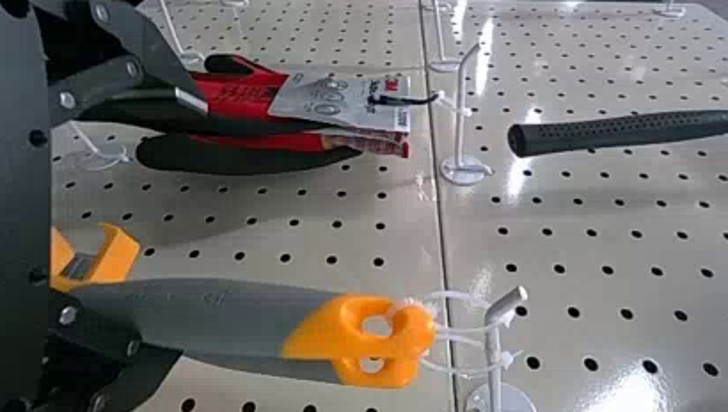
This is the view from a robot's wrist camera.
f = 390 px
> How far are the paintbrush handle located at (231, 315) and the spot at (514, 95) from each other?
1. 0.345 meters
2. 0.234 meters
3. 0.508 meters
1.
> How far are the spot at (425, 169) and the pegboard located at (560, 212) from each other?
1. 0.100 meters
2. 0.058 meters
1.
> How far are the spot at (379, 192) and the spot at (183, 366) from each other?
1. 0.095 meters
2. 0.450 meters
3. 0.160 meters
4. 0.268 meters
3.
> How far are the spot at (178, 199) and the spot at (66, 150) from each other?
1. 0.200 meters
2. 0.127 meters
2.
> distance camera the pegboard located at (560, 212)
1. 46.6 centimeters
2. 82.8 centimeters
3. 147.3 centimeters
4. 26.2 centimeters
4.
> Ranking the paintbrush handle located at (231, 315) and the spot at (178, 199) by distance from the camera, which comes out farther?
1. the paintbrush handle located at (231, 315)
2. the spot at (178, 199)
2.
